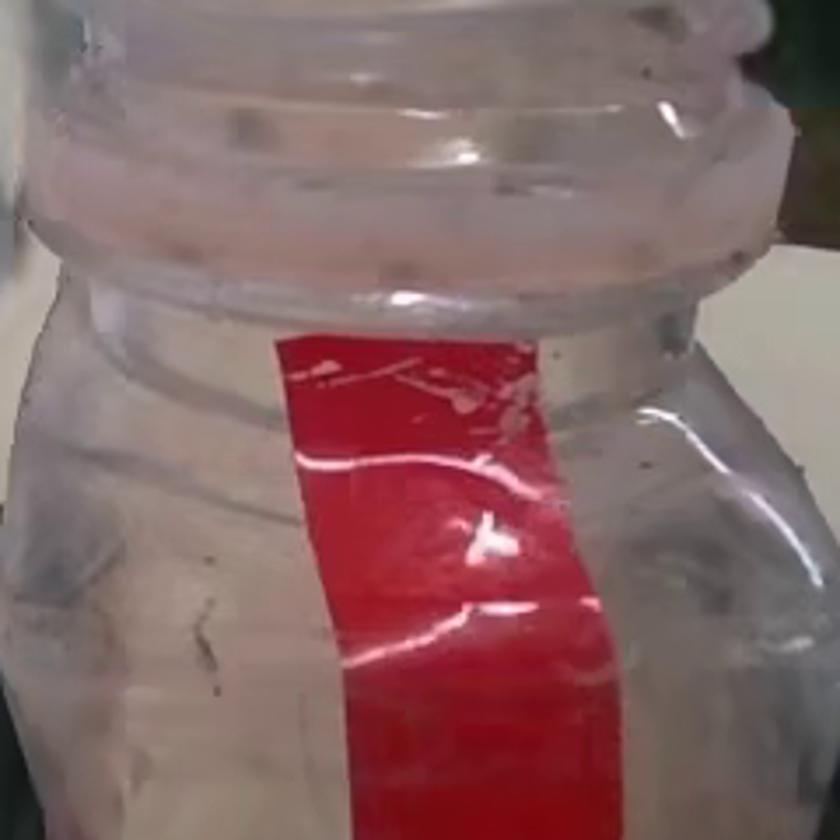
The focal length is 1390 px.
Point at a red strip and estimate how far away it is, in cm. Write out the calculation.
Position in the image: (467, 614)
Edges: (352, 790), (620, 761)
Size in the image = sqrt((620 - 352)^2 + (790 - 761)^2) = 270 px
Real size ≈ 1.2 cm
Distance = focal length * real size / size in the image = 1390 * 1.2 / 270 = 6.2 cm
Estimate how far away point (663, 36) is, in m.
0.06
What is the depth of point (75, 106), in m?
0.07
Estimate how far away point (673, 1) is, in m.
0.06
